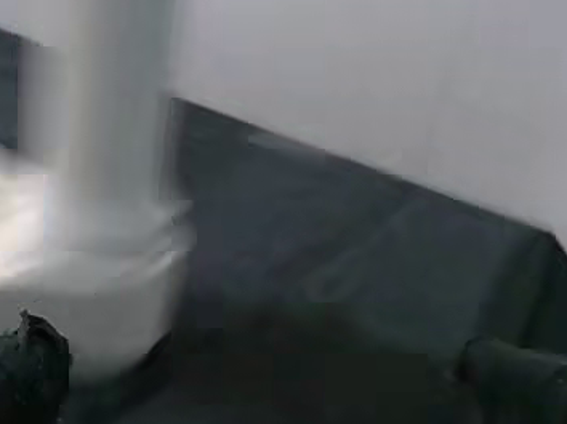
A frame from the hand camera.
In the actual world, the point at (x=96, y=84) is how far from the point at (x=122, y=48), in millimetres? 12 mm
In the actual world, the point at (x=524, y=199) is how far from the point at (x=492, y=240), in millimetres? 49 mm
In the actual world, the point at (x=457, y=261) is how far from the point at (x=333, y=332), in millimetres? 137 mm
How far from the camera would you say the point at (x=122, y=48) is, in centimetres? 17.6 cm
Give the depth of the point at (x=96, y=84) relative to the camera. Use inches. 7.0 in
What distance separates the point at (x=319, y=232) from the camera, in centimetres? 38.3 cm
